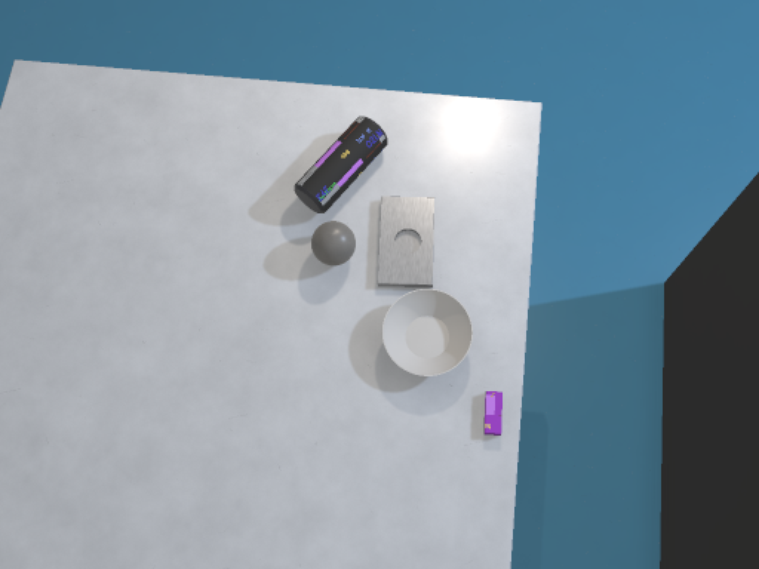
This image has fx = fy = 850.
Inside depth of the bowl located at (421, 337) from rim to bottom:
25 mm
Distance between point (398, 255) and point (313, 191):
134 mm
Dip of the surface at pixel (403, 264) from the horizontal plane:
0 degrees
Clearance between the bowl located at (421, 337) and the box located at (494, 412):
47 mm
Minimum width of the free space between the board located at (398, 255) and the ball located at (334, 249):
31 mm
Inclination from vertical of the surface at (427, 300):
47 degrees
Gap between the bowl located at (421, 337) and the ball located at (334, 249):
82 mm
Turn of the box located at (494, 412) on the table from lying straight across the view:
86 degrees
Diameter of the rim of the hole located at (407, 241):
35 mm
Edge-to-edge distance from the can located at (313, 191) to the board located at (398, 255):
40 mm
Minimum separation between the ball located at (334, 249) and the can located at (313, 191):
19 mm
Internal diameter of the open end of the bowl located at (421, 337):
107 mm
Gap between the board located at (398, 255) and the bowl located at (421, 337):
21 mm
